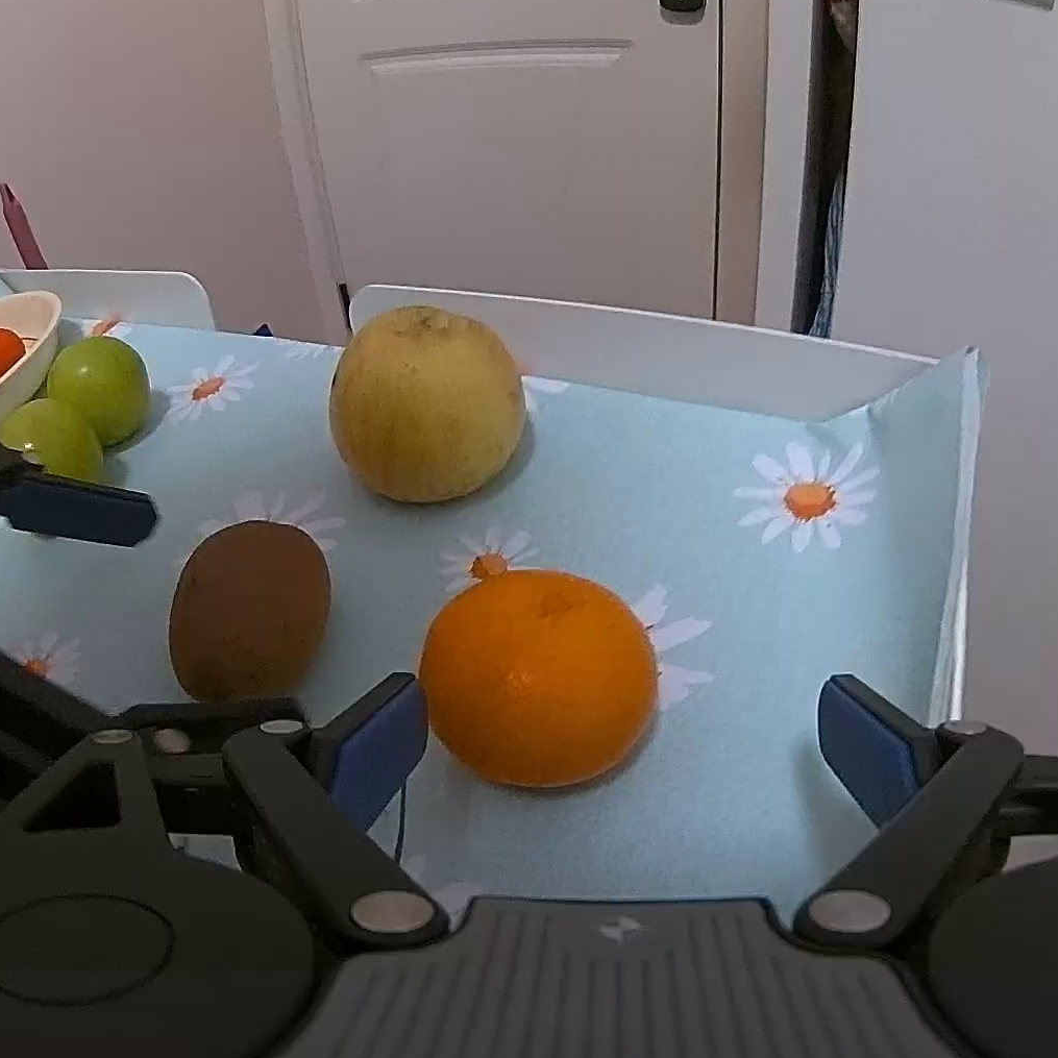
In reality, the yellowish fruit at (424, 395) is 0.068 m wide.
The big orange at (540, 672) lies at a distance from the yellowish fruit at (424, 395) of about 0.114 m.
Looking through the camera, the yellowish fruit at (424, 395) is about 0.247 m away.
The big orange at (540, 672) lies at roughly 0.172 m from the camera.
